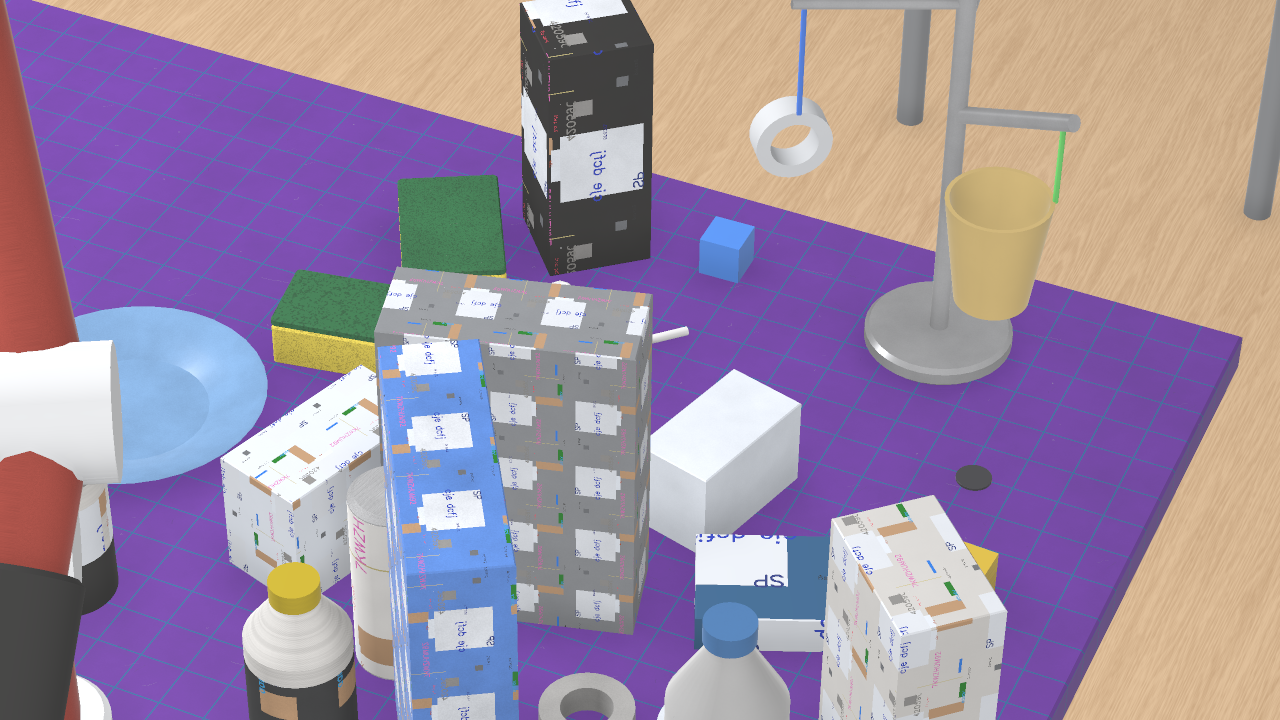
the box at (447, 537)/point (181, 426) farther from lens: point (181, 426)
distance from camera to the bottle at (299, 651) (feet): 6.3
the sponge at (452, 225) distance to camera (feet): 7.6
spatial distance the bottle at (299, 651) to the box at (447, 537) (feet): 0.7
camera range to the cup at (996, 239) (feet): 6.9
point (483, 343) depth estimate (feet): 6.4
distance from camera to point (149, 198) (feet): 7.9
